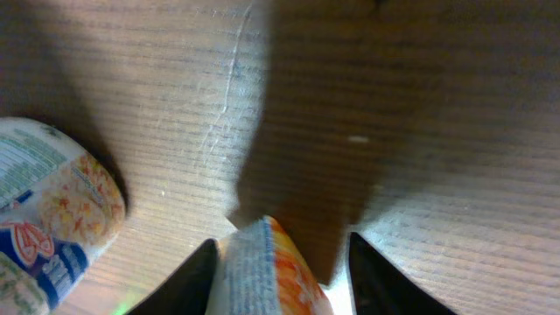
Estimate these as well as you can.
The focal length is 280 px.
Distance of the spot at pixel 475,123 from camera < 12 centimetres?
Yes
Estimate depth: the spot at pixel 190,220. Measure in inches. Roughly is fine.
About 5 inches
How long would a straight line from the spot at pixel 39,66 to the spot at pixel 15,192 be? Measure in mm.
About 42 millimetres
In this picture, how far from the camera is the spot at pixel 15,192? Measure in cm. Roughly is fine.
About 8 centimetres
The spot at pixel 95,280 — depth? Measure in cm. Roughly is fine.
About 19 centimetres
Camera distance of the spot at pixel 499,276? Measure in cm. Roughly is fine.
About 10 centimetres
